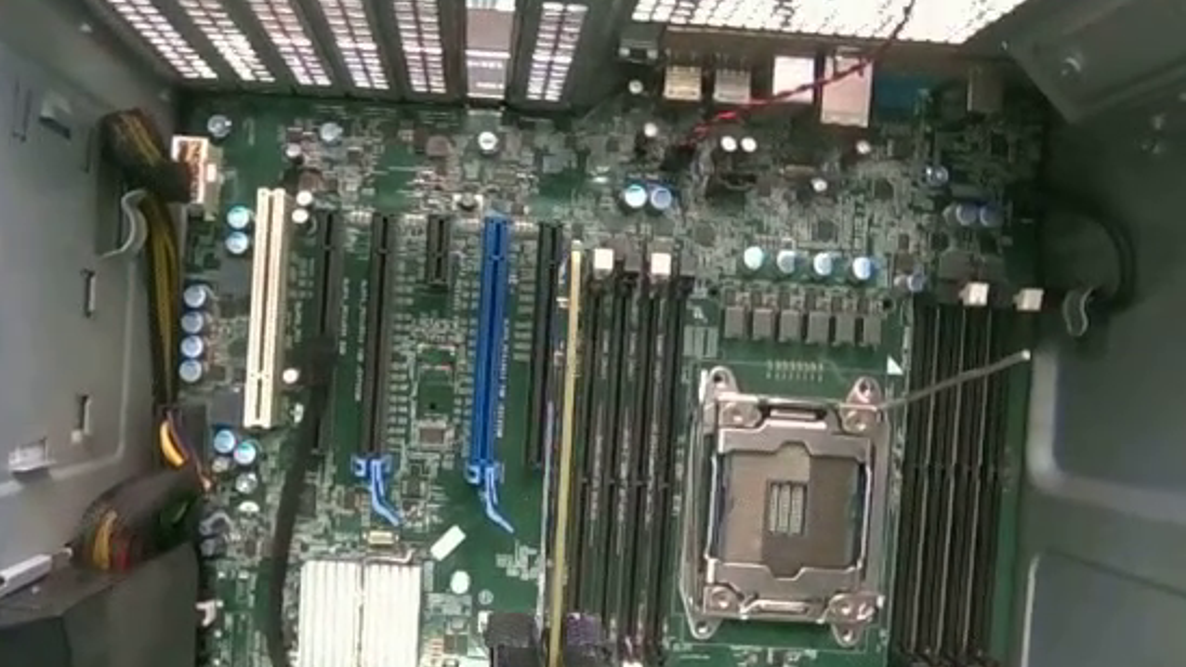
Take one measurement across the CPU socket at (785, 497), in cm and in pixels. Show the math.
Actual size ≈ 8.3 cm
Endpoints: (778, 620), (791, 400)
Apparent size = √((791 - 778)² + (620 - 400)²) = 220 px
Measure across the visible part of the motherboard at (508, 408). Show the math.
Actual size ≈ 31.9 cm
Endpoints: (181, 401), (1021, 420)
Apparent size = √((1021 - 181)² + (420 - 401)²) = 840 px
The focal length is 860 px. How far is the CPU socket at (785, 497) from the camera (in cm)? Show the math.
Depth = focal length · actual size / apparent size = 860 · 8.3 / 220 = 32.4 cm
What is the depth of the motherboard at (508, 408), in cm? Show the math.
Depth = focal length · actual size / apparent size = 860 · 31.9 / 840 = 32.7 cm
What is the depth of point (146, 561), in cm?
25.9
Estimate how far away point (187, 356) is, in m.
0.32
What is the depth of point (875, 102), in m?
0.32
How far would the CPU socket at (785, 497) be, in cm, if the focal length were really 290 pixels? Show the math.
Depth = focal length · actual size / apparent size = 290 · 8.3 / 220 = 10.9 cm
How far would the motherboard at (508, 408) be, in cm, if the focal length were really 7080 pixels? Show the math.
Depth = focal length · actual size / apparent size = 7080 · 31.9 / 840 = 268.9 cm
